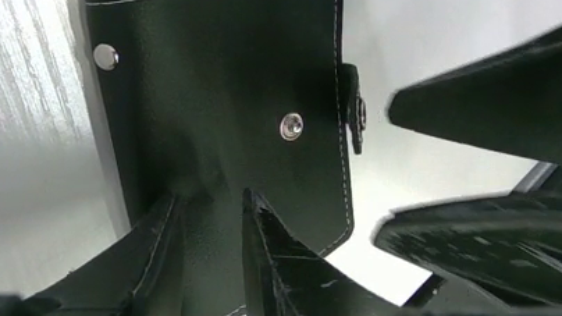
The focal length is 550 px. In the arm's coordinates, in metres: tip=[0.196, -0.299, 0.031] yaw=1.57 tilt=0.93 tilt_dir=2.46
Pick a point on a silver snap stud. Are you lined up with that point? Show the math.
Silver snap stud: pixel (291, 124)
Where the gripper would land if it went straight down: (198, 201)
Gap right in the image ≈ 0.034 m
Gap up in the image ≈ 0.018 m
Image right, in the arm's axes = (cos(yaw), sin(yaw)) = (cos(1.57), sin(1.57)) = (0.001, 1.000)
Image up, in the arm's axes = (-sin(yaw), cos(yaw)) = (-1.000, 0.001)
Move = gap right * image right + gap up * image up = 0.034 * (0.001, 1.000) + 0.018 * (-1.000, 0.001) = (-0.018, 0.034) m
Goal = tip + move = (0.196, -0.299) + (-0.018, 0.034) = (0.178, -0.265) m
Length of the move = sqrt((-0.018)^2 + 0.034^2) = 0.038 m
Lined up (within 0.02 m)? 0.038 >= 0.02, so no
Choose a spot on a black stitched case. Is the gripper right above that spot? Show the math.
Black stitched case: pixel (226, 45)
Where the gripper would land if it went straight down: (198, 201)
Gap right in the image ≈ 0.007 m
Gap up in the image ≈ 0.043 m
Image right, in the arm's axes = (cos(yaw), sin(yaw)) = (cos(1.57), sin(1.57)) = (0.001, 1.000)
Image up, in the arm's axes = (-sin(yaw), cos(yaw)) = (-1.000, 0.001)
Move = gap right * image right + gap up * image up = 0.007 * (0.001, 1.000) + 0.043 * (-1.000, 0.001) = (-0.043, 0.007) m
Goal = tip + move = (0.196, -0.299) + (-0.043, 0.007) = (0.153, -0.292) m
Length of the move = sqrt((-0.043)^2 + 0.007^2) = 0.044 m
Lined up (within 0.02 m)? 0.044 >= 0.02, so no
